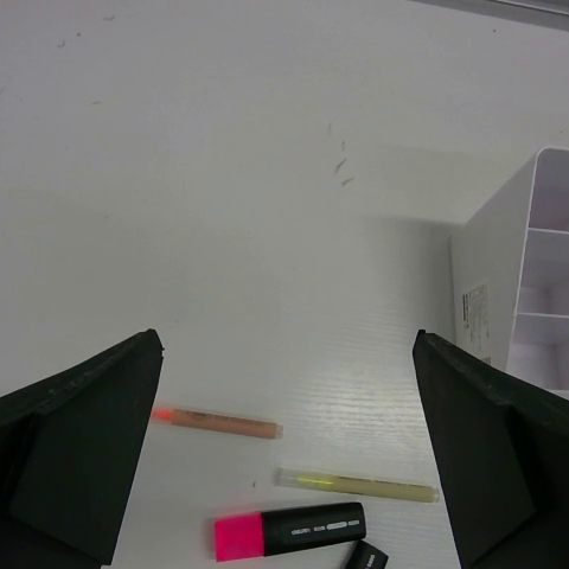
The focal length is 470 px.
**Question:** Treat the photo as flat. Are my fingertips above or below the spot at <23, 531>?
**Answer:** above

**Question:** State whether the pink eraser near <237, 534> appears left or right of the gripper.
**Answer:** left

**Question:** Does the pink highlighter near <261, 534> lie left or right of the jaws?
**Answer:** left

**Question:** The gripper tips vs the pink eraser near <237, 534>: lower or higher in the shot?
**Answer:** higher

